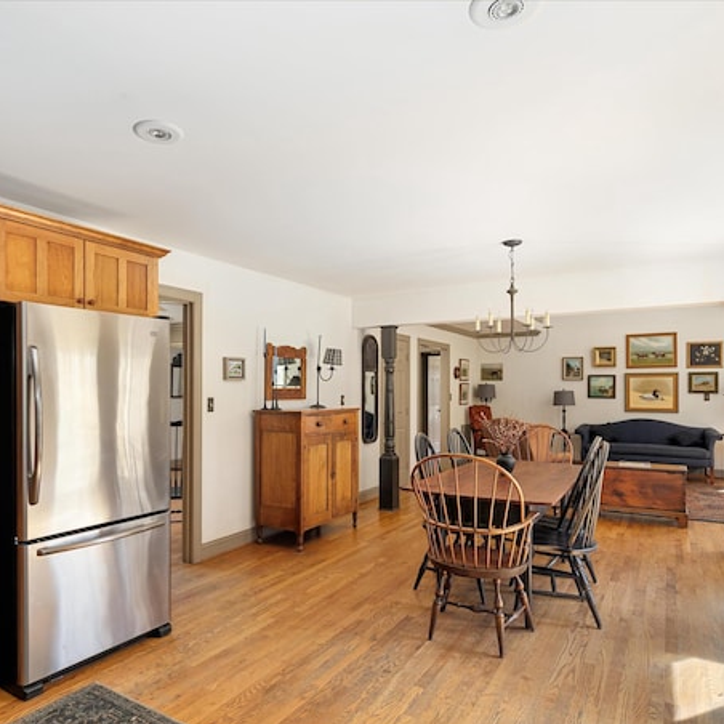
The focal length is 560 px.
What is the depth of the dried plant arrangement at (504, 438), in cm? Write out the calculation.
Edges: (480, 428), (526, 428)
Physical size ≈ 33.5 cm
Size in pixels = 526 - 480 = 46 px
Depth = focal length · physical size / size in pixels = 560 · 33.5 / 46 = 407.8 cm
